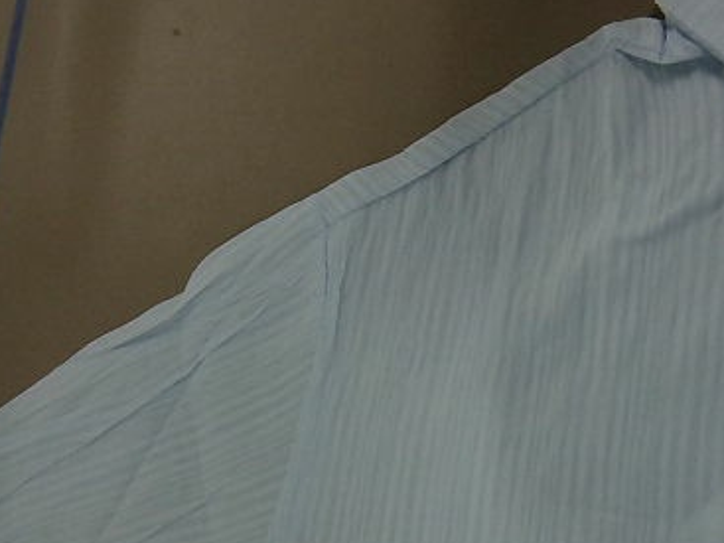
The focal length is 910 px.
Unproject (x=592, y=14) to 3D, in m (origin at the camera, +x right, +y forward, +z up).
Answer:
(0.089, 0.349, 0.099)

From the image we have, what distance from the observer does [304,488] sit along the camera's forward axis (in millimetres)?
366

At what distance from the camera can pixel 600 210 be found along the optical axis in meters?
0.329

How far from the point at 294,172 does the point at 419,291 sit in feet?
0.280

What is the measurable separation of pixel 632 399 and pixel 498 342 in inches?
2.15

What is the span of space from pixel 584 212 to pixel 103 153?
25.4 centimetres

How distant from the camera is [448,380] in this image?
0.344 m

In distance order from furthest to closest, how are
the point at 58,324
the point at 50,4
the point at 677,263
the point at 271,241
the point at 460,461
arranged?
the point at 50,4, the point at 58,324, the point at 271,241, the point at 460,461, the point at 677,263

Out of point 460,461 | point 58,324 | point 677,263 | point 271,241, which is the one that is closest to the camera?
point 677,263

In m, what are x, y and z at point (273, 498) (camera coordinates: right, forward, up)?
(-0.036, 0.372, -0.092)

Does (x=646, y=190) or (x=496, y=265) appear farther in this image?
(x=496, y=265)

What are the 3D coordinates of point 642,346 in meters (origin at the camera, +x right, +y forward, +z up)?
(0.097, 0.310, -0.026)

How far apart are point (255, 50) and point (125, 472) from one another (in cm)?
20.2

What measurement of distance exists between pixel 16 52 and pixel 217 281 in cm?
20.9

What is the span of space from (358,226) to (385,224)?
1.3cm

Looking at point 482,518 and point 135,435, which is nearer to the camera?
point 482,518

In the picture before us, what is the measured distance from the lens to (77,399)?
439mm

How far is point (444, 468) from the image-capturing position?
33.7 centimetres

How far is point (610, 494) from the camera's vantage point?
0.303 m

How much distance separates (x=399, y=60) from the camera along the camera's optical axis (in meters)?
0.390

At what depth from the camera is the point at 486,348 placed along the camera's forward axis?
0.339 meters

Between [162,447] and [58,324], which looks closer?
[162,447]

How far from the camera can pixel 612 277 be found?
31.9 centimetres
